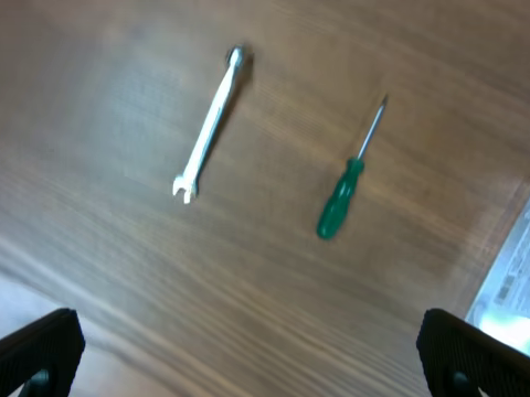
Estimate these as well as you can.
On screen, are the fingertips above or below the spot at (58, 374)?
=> above
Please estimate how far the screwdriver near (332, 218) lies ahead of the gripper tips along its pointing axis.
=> 18.9 cm
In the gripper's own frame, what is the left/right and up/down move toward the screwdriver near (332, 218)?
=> right 6.6 cm and down 7.3 cm
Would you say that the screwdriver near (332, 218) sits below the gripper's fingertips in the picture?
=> no
